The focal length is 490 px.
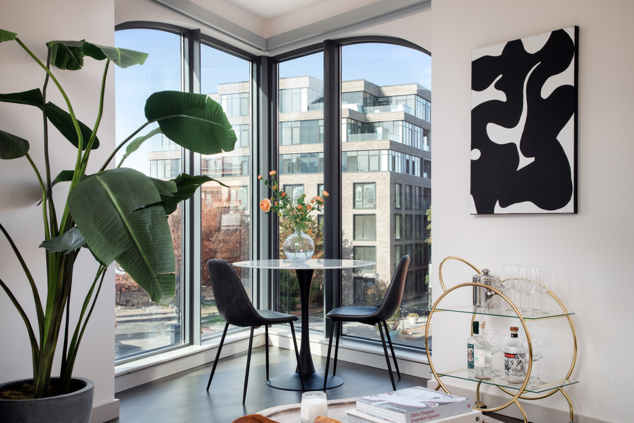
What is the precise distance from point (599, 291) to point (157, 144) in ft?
10.3

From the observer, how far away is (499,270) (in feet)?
9.29

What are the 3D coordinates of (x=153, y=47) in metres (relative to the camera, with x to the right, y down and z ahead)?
(-1.28, -1.29, 3.81)

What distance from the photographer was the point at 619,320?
8.21 ft

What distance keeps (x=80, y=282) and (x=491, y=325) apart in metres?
2.41

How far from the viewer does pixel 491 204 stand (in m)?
2.94

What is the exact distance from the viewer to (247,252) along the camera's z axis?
4.66m

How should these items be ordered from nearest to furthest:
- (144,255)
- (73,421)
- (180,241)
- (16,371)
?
(144,255)
(73,421)
(16,371)
(180,241)

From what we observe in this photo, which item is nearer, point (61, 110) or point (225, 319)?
point (61, 110)

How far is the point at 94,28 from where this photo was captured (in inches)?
111

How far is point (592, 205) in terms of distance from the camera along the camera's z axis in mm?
2594

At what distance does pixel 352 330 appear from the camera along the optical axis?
4211 millimetres

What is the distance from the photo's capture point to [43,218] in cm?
231

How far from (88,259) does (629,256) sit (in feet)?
9.47

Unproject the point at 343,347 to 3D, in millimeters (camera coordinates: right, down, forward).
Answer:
(220, 1130, 4055)

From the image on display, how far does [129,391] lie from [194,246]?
3.98 ft

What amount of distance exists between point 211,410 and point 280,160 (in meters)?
2.53

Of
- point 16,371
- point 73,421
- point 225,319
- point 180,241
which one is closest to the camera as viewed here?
point 73,421

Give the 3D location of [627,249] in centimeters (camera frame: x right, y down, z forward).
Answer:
(158, 19, 248)

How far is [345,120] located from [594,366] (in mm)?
2674

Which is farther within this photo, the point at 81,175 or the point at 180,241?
the point at 180,241

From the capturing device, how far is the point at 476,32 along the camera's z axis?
120 inches

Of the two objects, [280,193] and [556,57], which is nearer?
[556,57]
